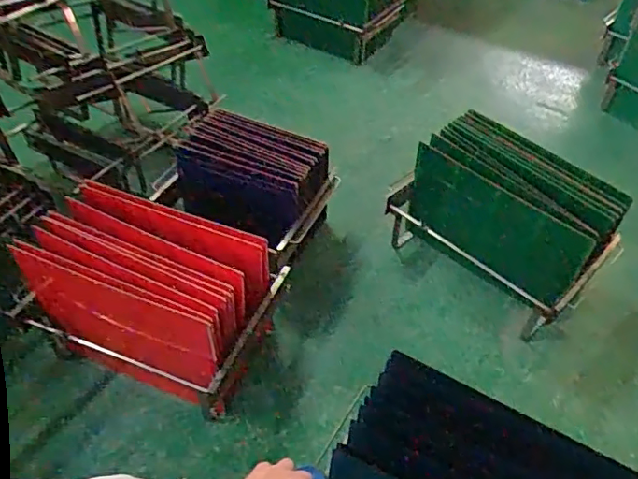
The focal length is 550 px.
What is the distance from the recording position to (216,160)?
1966 millimetres

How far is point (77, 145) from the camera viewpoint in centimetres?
210.3

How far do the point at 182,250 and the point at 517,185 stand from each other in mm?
1095

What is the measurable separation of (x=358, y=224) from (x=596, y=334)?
967 mm

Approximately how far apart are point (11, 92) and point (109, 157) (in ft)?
1.228

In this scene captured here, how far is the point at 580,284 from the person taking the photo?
1659 mm

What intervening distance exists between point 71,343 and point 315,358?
67.9 centimetres

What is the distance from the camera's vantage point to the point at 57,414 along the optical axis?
154.0 centimetres

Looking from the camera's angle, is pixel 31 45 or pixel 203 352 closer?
pixel 203 352

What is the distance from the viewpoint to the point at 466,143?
187.3 cm

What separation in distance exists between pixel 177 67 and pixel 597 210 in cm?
179.5

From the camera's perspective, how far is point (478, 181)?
1874 millimetres

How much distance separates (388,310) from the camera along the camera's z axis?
1.898 meters

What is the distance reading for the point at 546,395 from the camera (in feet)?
5.362

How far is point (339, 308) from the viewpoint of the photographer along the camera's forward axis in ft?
6.298

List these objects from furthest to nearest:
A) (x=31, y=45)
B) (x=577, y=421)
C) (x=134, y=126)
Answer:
1. (x=134, y=126)
2. (x=31, y=45)
3. (x=577, y=421)

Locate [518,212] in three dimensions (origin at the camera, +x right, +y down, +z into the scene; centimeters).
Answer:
(67.4, -9.0, 181.1)

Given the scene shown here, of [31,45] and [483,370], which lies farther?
[31,45]

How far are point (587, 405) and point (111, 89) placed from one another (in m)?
1.965

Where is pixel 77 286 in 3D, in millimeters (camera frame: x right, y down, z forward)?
(-628, 124, 1491)

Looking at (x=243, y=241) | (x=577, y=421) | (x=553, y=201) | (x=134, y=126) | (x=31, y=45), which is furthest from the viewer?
(x=134, y=126)

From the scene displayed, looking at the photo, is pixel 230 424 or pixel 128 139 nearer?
pixel 230 424

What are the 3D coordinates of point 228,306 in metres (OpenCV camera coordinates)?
(-0.222, 0.165, 1.377)
